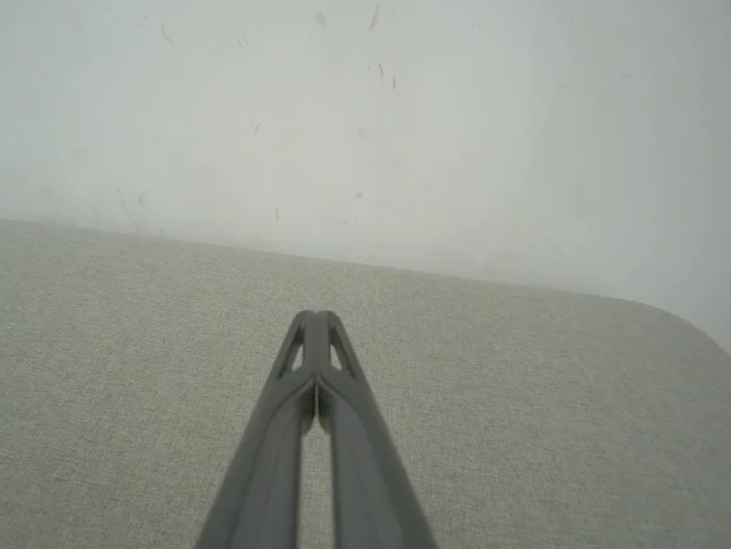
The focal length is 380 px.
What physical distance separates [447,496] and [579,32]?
19.19 inches

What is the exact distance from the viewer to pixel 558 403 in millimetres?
310

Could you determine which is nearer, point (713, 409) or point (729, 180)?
point (713, 409)

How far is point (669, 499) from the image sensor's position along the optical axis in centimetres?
25.6

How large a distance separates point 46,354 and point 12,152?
0.503 meters

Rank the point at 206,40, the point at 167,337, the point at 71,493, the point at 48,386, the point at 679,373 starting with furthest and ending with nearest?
the point at 206,40
the point at 679,373
the point at 167,337
the point at 48,386
the point at 71,493

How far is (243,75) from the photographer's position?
0.470 meters

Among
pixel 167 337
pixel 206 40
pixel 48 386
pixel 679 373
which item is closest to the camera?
pixel 48 386

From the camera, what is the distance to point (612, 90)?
470 millimetres

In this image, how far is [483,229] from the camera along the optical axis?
581mm

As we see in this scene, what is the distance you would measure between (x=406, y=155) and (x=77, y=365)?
443mm

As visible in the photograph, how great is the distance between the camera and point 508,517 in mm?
228

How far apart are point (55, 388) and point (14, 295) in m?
0.145

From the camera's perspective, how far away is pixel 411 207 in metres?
0.564

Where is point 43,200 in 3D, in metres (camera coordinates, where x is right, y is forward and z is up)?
(-0.555, 0.580, 0.129)

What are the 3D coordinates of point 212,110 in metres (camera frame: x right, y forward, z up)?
(-0.211, 0.495, 0.225)

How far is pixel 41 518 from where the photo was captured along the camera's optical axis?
0.177 m

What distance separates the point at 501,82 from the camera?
46.8 cm

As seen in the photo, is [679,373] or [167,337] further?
[679,373]

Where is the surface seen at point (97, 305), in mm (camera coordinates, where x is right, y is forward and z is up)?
(-243, 314, -28)

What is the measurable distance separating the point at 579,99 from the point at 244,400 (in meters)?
0.503

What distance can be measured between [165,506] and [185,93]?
49.2 centimetres

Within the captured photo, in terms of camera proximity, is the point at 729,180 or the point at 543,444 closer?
the point at 543,444
